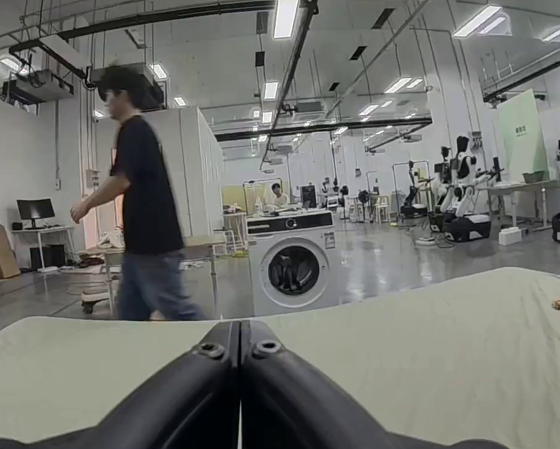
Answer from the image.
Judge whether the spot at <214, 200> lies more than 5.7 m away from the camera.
Yes.

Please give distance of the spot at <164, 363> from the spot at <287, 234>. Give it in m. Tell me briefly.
About 1.55 m, straight-line.

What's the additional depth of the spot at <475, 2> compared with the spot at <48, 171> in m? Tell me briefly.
It's 0.98 m farther away.

